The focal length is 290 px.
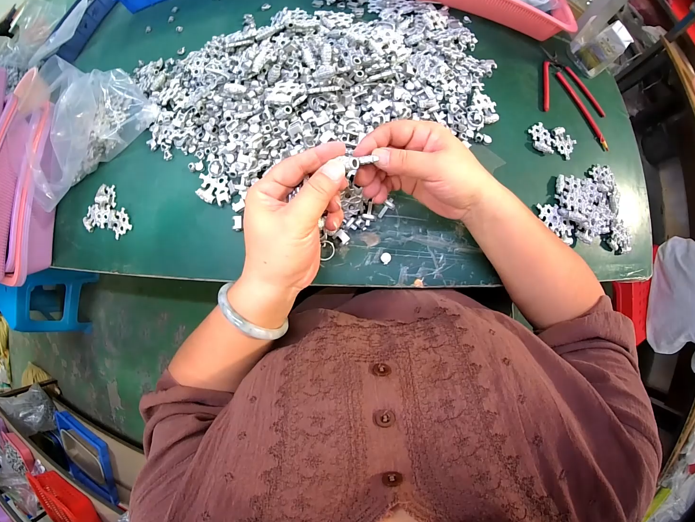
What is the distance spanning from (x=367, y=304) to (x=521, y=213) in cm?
18.0

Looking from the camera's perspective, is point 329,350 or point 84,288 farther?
point 84,288

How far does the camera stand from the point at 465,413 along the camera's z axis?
0.527 ft

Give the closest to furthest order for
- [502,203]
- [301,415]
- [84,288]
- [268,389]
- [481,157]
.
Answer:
[301,415]
[268,389]
[502,203]
[481,157]
[84,288]

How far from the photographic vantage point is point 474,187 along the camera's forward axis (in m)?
0.21

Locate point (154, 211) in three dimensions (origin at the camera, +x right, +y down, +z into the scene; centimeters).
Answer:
(-23.6, -6.0, 29.9)

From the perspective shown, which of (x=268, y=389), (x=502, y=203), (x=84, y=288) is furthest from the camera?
(x=84, y=288)

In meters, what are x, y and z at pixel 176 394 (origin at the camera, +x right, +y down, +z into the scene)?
(-0.156, 0.126, 0.217)

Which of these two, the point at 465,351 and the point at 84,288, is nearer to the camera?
the point at 465,351

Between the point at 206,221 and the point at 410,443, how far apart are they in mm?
290

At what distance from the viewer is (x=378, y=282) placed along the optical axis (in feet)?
0.98

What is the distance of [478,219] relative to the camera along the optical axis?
238 mm

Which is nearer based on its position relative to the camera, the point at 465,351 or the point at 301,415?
the point at 301,415

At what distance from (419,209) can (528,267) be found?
0.419ft

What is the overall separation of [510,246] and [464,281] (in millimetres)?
73

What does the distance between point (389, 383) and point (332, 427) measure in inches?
1.92

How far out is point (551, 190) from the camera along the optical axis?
29.3cm

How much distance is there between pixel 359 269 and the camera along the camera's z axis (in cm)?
29.8

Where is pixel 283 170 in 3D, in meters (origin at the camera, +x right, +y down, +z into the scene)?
(-0.046, -0.066, 0.201)

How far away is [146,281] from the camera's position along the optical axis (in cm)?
95.9

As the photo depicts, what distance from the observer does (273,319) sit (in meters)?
0.23

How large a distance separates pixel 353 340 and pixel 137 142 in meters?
0.37

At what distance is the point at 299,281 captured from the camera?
0.713ft
